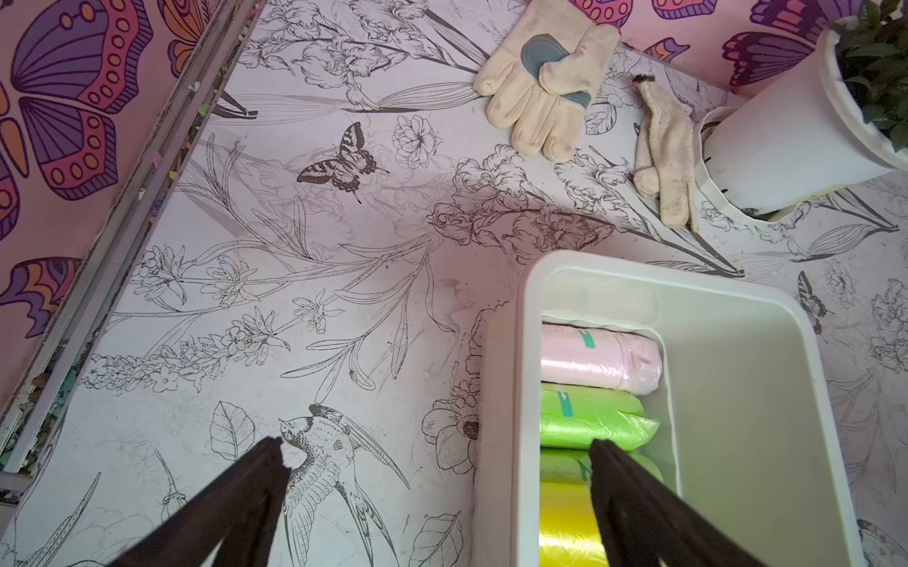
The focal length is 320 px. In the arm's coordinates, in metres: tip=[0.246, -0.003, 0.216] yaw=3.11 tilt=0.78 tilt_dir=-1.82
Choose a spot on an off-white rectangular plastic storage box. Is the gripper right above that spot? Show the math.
Off-white rectangular plastic storage box: at (742, 450)
Where the gripper would land: (392, 405)
Offset right in the image ~ 0.248 m
Offset up in the image ~ -0.027 m
Image right, in the arm's axes = (cos(yaw), sin(yaw)) = (cos(3.11), sin(3.11)) = (-1.000, 0.032)
Image up, in the arm's axes = (-sin(yaw), cos(yaw)) = (-0.032, -1.000)
Move = offset right * image right + offset up * image up = 0.248 * (-1.000, 0.032) + (-0.027) * (-0.032, -1.000) = (-0.247, 0.035) m
Target = tip + move = (0.246, -0.003) + (-0.247, 0.035) = (-0.001, 0.032) m
Distance to move = sqrt((-0.247)**2 + 0.035**2) = 0.249 m
Lined up (within 0.02 m)? 0.249 >= 0.02, so no
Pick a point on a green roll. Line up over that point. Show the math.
Green roll: at (584, 414)
Where the gripper would land: (392, 405)
Offset right in the image ~ 0.159 m
Offset up in the image ~ -0.007 m
Image right, in the arm's axes = (cos(yaw), sin(yaw)) = (cos(3.11), sin(3.11)) = (-1.000, 0.032)
Image up, in the arm's axes = (-sin(yaw), cos(yaw)) = (-0.032, -1.000)
Move = offset right * image right + offset up * image up = 0.159 * (-1.000, 0.032) + (-0.007) * (-0.032, -1.000) = (-0.159, 0.012) m
Target = tip + move = (0.246, -0.003) + (-0.159, 0.012) = (0.087, 0.009) m
Distance to move = sqrt((-0.159)**2 + 0.012**2) = 0.159 m
Lined up before the move (within 0.02 m)? 0.159 >= 0.02, so no
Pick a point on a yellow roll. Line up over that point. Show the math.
Yellow roll: at (569, 530)
Where the gripper would land: (392, 405)
Offset right in the image ~ 0.114 m
Offset up in the image ~ -0.070 m
Image right, in the arm's axes = (cos(yaw), sin(yaw)) = (cos(3.11), sin(3.11)) = (-1.000, 0.032)
Image up, in the arm's axes = (-sin(yaw), cos(yaw)) = (-0.032, -1.000)
Move = offset right * image right + offset up * image up = 0.114 * (-1.000, 0.032) + (-0.070) * (-0.032, -1.000) = (-0.112, 0.074) m
Target = tip + move = (0.246, -0.003) + (-0.112, 0.074) = (0.134, 0.071) m
Distance to move = sqrt((-0.112)**2 + 0.074**2) = 0.134 m
Lined up before the move (within 0.02 m)? 0.134 >= 0.02, so no
